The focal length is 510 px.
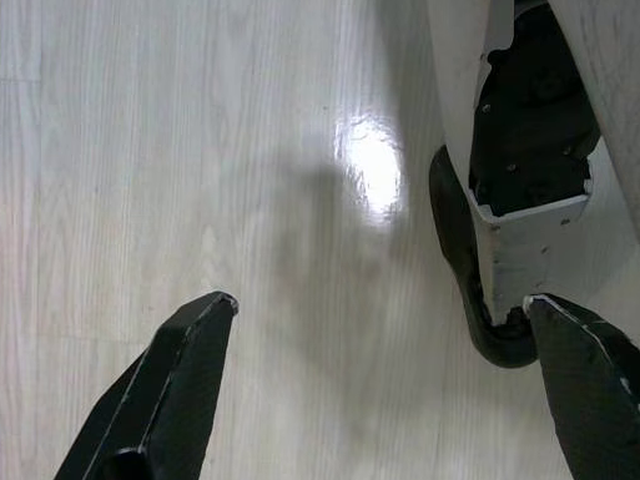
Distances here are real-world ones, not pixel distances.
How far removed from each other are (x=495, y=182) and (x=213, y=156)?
0.253 metres

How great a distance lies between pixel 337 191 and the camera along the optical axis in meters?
0.431

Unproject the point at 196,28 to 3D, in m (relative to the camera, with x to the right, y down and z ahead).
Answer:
(-0.101, -0.175, 0.417)

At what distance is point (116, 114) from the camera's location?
429mm

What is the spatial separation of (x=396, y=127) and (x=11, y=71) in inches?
12.71

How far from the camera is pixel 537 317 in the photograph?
0.108m

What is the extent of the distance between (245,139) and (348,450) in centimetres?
28.8

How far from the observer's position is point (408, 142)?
42.4cm

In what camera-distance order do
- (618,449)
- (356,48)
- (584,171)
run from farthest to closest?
(356,48)
(584,171)
(618,449)

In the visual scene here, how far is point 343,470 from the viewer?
1.509ft

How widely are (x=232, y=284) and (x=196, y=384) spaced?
0.354m

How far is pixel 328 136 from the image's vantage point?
42.6cm

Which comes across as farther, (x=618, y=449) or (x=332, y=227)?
(x=332, y=227)

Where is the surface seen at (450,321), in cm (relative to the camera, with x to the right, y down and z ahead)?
(11.6, 7.1, 44.6)

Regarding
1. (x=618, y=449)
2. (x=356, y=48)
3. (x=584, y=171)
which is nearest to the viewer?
(x=618, y=449)

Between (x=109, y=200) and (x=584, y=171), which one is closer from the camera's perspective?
(x=584, y=171)

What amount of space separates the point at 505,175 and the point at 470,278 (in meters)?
0.142

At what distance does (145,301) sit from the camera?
0.445 metres

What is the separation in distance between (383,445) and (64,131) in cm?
38.6

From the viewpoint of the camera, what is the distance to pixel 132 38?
42.1 cm

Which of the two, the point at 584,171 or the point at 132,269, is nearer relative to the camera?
the point at 584,171

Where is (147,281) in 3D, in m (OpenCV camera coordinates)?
(-0.146, 0.035, 0.442)

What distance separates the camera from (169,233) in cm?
43.7
